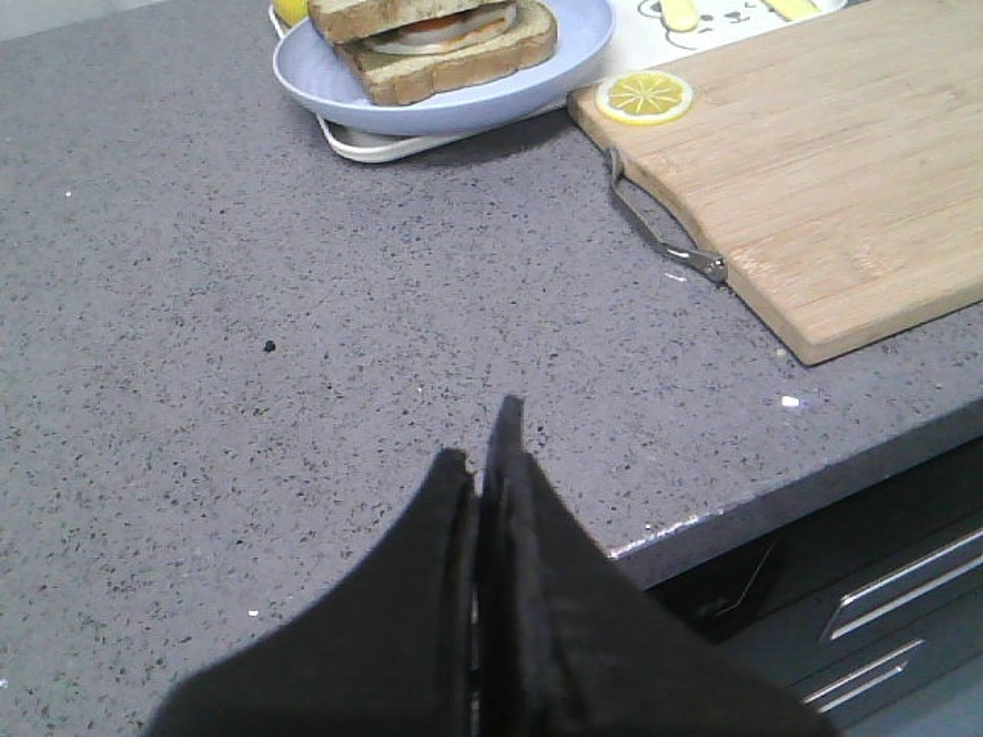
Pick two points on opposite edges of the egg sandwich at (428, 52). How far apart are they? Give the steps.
Real size ≈ 14.6 cm
Edge pixels: (337, 52), (552, 52)
Size in the image = 552 − 337 = 215 px
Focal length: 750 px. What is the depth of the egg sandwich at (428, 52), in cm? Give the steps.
Distance = focal length × real size ÷ size in the image = 750 × 14.6 ÷ 215 = 50.9 cm
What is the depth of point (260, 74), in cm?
57.0
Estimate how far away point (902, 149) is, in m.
0.401
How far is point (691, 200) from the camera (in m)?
0.388
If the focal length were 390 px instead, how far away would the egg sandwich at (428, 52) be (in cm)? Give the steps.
Distance = focal length × real size ÷ size in the image = 390 × 14.6 ÷ 215 = 26.5 cm
